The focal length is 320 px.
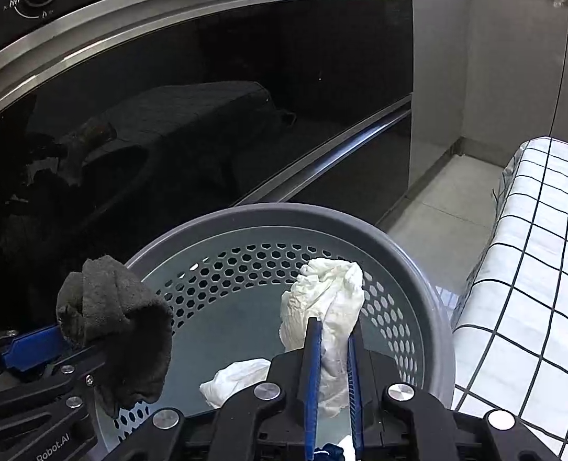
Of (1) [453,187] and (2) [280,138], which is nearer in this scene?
(2) [280,138]

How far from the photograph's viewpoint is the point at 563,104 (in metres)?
0.71

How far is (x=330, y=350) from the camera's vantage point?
0.406ft

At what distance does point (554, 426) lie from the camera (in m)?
0.11

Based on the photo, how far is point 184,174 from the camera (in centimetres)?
35.9

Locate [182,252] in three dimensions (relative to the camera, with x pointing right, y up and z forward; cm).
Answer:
(-9.3, -1.9, 28.6)

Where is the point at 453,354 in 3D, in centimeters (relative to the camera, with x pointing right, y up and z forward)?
(9.3, -6.9, 15.1)

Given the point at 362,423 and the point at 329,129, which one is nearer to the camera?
the point at 362,423

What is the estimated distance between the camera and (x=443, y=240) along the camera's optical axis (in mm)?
824

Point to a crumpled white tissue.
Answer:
(326, 312)

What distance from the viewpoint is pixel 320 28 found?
1.335 ft

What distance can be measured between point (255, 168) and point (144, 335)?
0.31m

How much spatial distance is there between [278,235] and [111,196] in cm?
18.2

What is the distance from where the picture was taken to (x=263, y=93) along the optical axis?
15.44 inches

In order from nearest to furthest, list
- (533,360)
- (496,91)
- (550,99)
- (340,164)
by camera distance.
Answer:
(533,360) < (340,164) < (550,99) < (496,91)

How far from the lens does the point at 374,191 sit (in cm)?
71.7

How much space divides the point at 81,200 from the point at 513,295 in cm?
38.9

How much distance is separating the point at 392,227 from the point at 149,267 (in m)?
0.76
